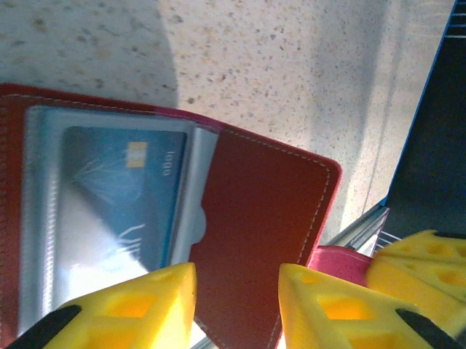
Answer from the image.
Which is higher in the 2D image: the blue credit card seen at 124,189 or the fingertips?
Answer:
the blue credit card seen at 124,189
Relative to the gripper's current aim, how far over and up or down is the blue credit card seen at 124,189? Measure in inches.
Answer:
left by 1.8; up by 0.6
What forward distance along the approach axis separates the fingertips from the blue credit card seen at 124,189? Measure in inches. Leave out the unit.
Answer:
1.3
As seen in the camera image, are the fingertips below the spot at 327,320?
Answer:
no
